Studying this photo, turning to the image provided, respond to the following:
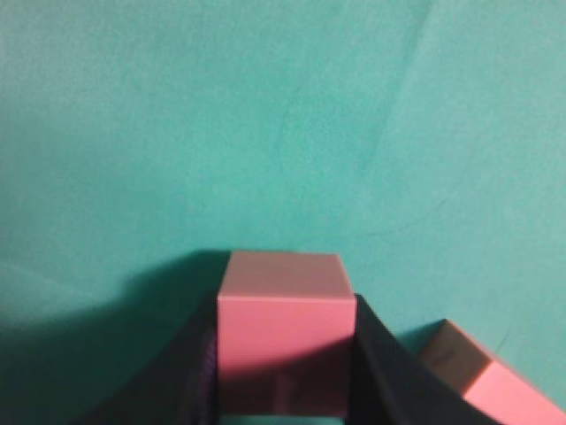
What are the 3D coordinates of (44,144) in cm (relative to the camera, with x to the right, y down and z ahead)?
(-7.2, -1.6, 13.2)

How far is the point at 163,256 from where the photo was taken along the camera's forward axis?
13.6cm

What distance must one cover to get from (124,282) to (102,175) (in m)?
0.034

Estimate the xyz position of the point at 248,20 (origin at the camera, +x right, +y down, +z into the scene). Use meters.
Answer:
(-0.011, -0.053, 0.131)

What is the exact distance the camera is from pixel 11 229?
134 mm

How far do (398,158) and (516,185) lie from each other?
38 millimetres

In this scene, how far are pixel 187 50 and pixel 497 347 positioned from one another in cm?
13.6

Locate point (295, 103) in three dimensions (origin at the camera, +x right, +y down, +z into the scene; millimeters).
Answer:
(3, -28, 132)

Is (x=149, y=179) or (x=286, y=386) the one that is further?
(x=149, y=179)

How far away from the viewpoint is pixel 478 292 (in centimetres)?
14.1

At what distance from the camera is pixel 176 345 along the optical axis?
8.7cm

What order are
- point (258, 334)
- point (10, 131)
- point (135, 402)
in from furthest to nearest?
1. point (10, 131)
2. point (258, 334)
3. point (135, 402)

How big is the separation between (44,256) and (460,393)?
12.7 cm

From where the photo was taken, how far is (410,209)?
137 mm

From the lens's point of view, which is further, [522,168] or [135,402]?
[522,168]

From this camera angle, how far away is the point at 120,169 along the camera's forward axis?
13.3cm

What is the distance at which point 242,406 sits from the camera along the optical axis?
0.322 ft

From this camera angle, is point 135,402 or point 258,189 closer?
point 135,402

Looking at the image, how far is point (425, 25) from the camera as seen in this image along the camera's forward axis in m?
0.132

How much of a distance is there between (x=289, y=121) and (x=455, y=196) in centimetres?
5.7

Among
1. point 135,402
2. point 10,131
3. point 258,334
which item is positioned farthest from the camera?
point 10,131

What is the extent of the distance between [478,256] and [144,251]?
0.106m

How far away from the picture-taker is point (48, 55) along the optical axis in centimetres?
13.0
